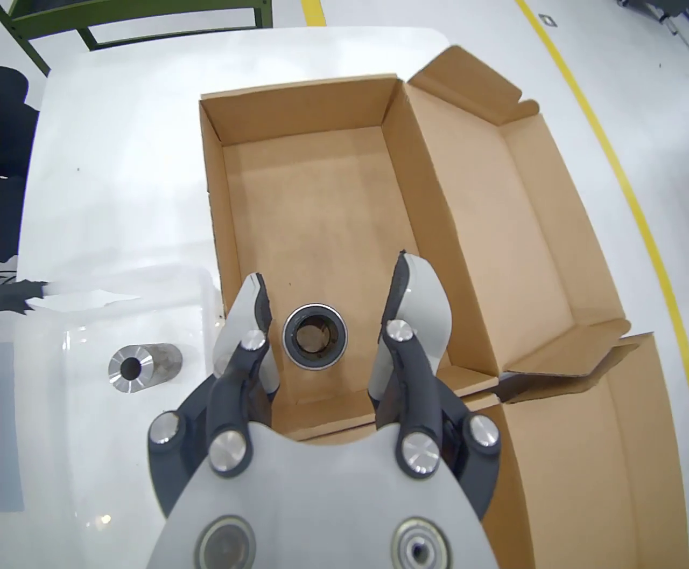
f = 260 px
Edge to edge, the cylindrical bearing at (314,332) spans 49 mm.
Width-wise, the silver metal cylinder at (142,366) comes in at 35 mm.
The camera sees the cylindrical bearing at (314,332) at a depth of 241 mm.
